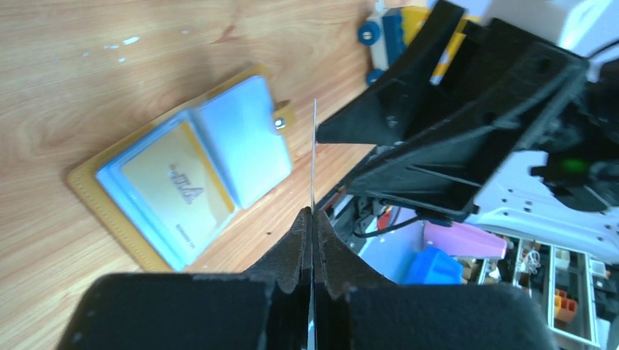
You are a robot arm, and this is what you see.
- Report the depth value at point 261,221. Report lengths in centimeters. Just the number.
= 30.7
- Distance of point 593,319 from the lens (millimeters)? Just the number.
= 3710
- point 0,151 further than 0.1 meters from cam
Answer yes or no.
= Yes.
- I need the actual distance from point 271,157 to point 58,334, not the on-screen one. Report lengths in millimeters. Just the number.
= 178
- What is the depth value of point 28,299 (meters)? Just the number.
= 0.164
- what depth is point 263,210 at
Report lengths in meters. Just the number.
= 0.307
